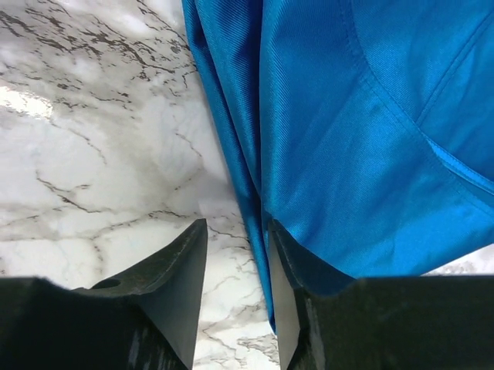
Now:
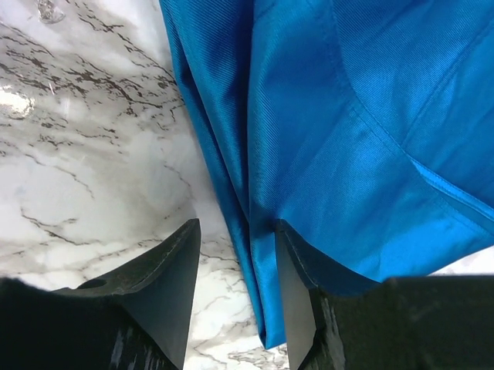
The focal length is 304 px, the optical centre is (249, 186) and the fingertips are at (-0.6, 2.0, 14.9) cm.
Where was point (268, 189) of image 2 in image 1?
[279, 159]
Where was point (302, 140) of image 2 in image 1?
[315, 110]
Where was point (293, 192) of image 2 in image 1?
[306, 166]
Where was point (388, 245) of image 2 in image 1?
[403, 230]
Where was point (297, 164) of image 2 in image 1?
[310, 137]
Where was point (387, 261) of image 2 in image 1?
[401, 247]
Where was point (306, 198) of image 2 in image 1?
[319, 174]
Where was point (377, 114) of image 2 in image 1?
[390, 88]
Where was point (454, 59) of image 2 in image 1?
[471, 32]
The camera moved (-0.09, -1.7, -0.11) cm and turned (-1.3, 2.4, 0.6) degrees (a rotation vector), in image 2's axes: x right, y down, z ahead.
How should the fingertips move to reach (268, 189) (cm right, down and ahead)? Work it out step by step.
In image 1: (279, 159)
Lens distortion: small
Corrected for the turn = (279, 159) rotated by (1.3, -2.4, -0.6) degrees = (266, 152)
Disparity in y = 152 - 189 = -37 px
Pixels from centre = 152 - 186 = -34 px
Depth = (focal length · move down - pixels from centre · move ahead) / disparity = (304 · (-1.7) - (-34) · (-0.11)) / (-37) = (-516.8 - 3.74) / (-37) = -520.54 / (-37) = 14.1 cm
Right of the camera = (x - centre x) · depth / focal length = (268 - 249) · 14.1 / 304 = 0.9 cm
Down from the camera = (y - centre y) · depth / focal length = (189 - 186) · 14.1 / 304 = 0.1 cm
Offset = (right, down, depth) - fingertips = (0.9, 0.1, 14.1) - (-0.6, 2.0, 14.9) = (1.5, -1.9, -0.8) cm
Between the fingers? maybe
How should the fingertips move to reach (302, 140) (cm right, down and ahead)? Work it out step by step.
In image 1: (315, 110)
Lens distortion: small
Corrected for the turn = (315, 110) rotated by (1.3, -2.4, -0.6) degrees = (301, 103)
Disparity in y = 103 - 140 = -37 px
Pixels from centre = 103 - 186 = -83 px
Depth = (focal length · move down - pixels from centre · move ahead) / disparity = (304 · (-1.7) - (-83) · (-0.11)) / (-37) = (-516.8 - 9.13) / (-37) = -525.93 / (-37) = 14.2 cm
Right of the camera = (x - centre x) · depth / focal length = (302 - 249) · 14.2 / 304 = 2.5 cm
Down from the camera = (y - centre y) · depth / focal length = (140 - 186) · 14.2 / 304 = -2.1 cm
Offset = (right, down, depth) - fingertips = (2.5, -2.1, 14.2) - (-0.6, 2.0, 14.9) = (3.1, -4.1, -0.7) cm
Between the fingers? no
